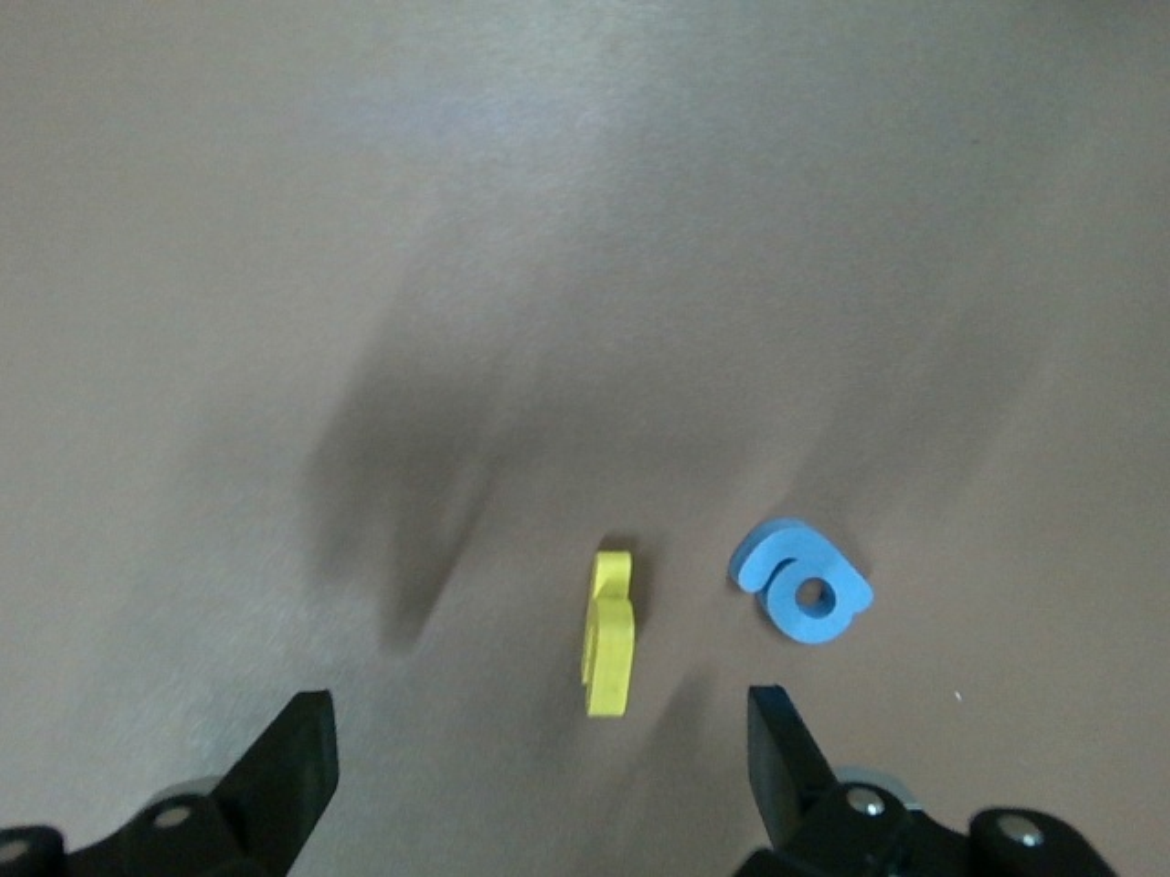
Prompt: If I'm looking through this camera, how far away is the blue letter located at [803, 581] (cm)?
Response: approximately 18 cm

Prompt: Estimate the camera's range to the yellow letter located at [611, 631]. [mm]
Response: approximately 158 mm

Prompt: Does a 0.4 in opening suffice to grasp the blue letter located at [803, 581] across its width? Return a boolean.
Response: false

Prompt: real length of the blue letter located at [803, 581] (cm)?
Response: approximately 4 cm

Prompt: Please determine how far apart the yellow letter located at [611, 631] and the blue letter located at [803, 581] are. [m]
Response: approximately 0.06 m

